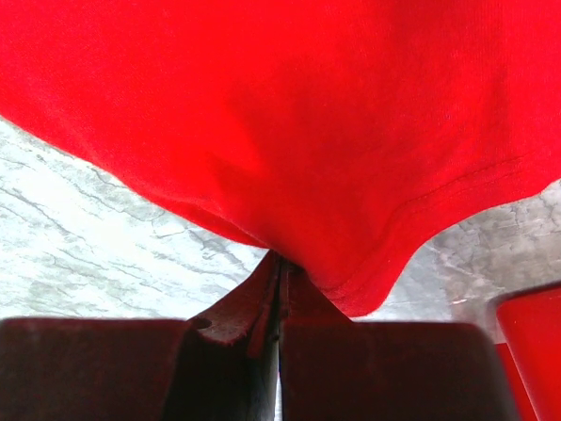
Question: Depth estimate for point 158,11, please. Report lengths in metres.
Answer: 0.081 m

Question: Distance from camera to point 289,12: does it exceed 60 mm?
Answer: Yes

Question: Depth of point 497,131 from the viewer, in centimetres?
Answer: 10.6 cm

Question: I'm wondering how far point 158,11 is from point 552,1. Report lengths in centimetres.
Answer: 8.8 cm

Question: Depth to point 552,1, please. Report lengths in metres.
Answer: 0.081 m

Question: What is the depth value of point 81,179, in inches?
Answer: 4.6 in

